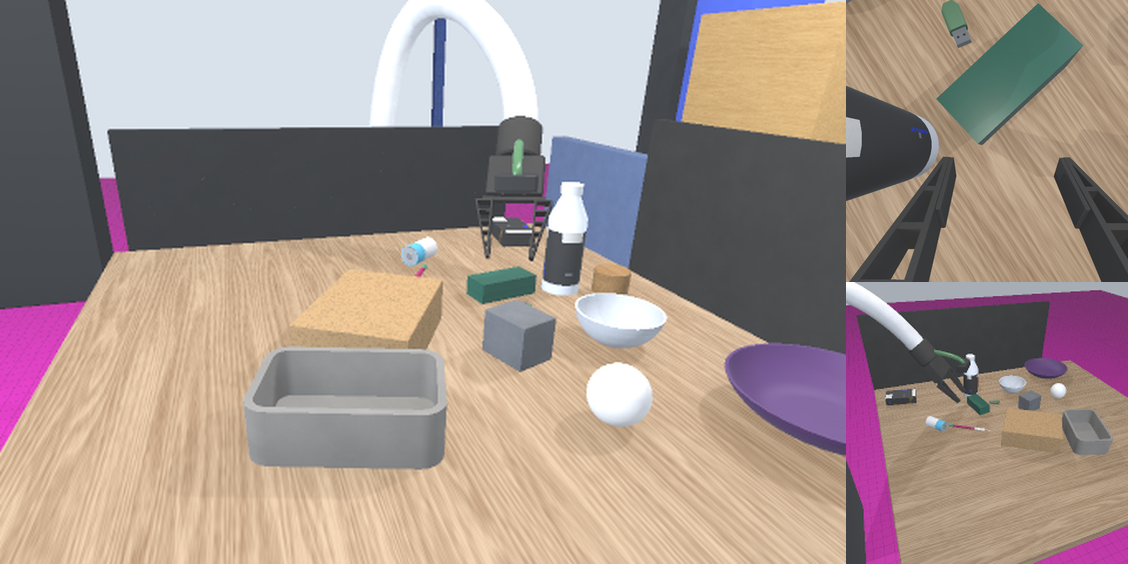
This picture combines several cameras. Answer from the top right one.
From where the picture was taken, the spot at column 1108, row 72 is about 0.134 m away.
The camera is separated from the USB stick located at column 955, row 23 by 0.135 m.
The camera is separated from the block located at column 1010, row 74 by 0.111 m.
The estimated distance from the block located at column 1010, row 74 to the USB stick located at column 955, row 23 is 0.068 m.
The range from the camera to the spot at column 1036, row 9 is 0.111 m.
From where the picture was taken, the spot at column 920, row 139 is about 0.108 m away.
